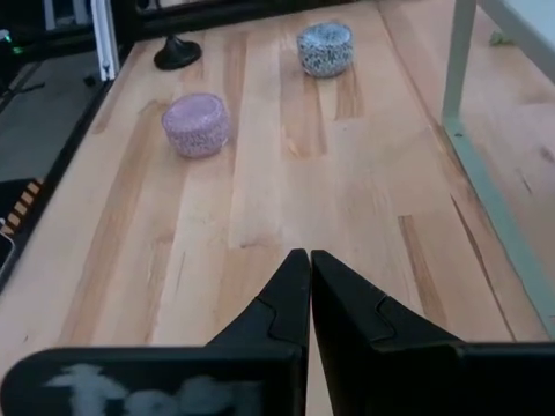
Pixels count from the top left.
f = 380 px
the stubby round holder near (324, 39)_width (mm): 58
